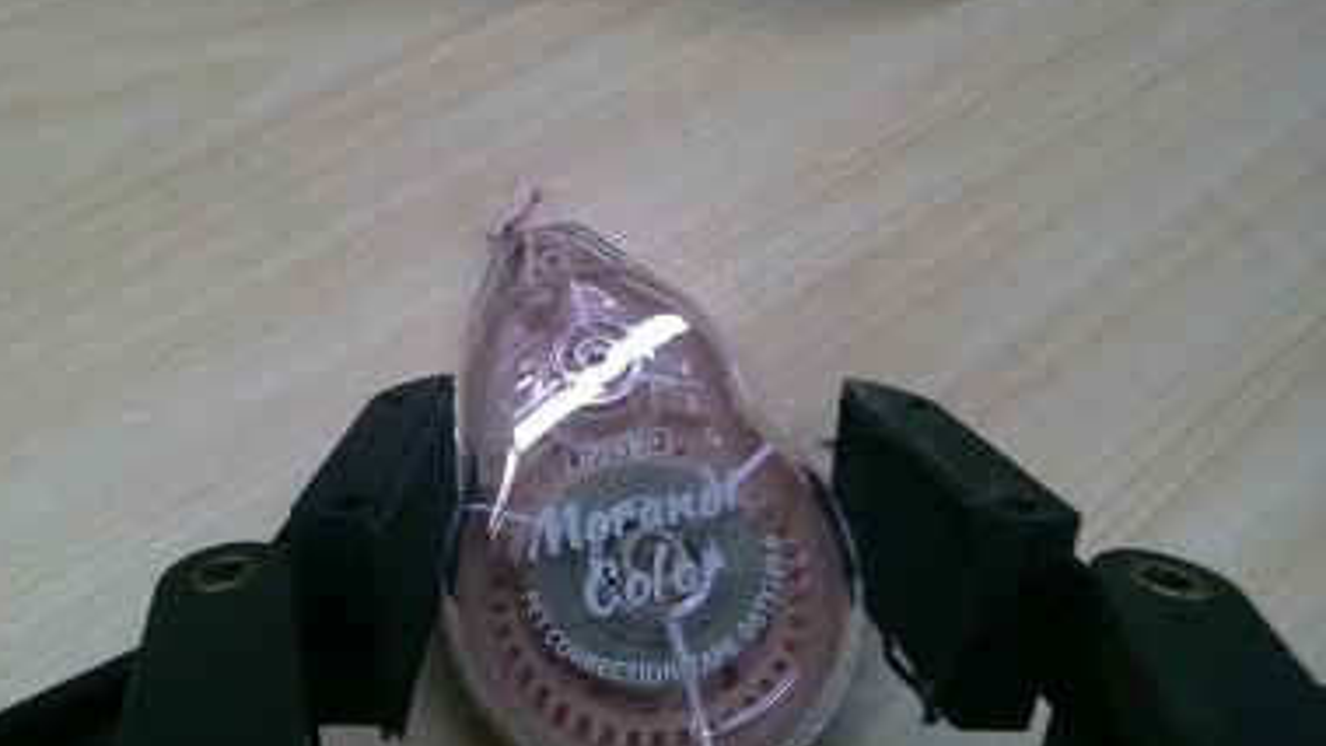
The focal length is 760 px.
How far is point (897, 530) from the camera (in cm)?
8.4
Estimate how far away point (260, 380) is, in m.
0.120
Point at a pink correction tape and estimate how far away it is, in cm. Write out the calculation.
Pixel: (652, 597)
Edges: (463, 482), (833, 505)
Apparent span = √((833 - 463)² + (505 - 482)²) = 371 px
Actual span ≈ 4.2 cm
Depth = focal length · actual span / apparent span = 760 · 4.2 / 371 = 8.6 cm
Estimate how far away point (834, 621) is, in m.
0.080
